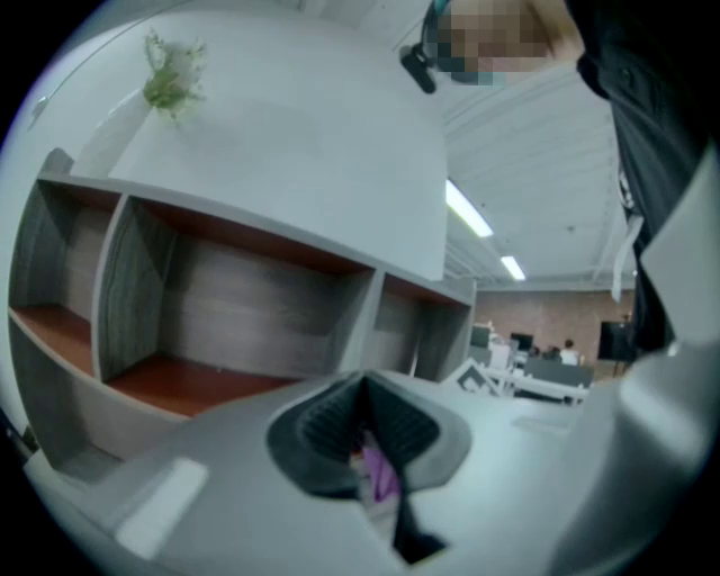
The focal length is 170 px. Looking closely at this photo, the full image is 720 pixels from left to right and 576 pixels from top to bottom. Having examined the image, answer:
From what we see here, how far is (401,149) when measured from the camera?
42.4 cm

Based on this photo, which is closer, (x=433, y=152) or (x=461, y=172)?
(x=433, y=152)

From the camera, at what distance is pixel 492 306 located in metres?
3.977

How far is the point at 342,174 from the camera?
329mm

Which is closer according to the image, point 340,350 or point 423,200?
point 340,350

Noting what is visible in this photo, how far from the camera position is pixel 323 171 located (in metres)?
0.307

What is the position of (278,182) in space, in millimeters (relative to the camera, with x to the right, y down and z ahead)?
(-152, -194, 264)

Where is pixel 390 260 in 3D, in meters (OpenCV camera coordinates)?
(0.070, -0.065, 0.389)

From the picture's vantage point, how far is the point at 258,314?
0.821 ft

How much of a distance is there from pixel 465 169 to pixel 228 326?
2.212 metres

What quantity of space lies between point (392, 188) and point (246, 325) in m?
0.444

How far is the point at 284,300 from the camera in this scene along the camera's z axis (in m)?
0.270

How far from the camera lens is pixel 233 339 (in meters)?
0.230

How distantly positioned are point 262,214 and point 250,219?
0.467 feet

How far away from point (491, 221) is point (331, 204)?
2.762m

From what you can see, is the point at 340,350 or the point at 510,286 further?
the point at 510,286

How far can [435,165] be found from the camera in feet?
1.682

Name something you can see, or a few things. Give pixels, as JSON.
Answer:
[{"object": "plant", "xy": [171, 78]}]
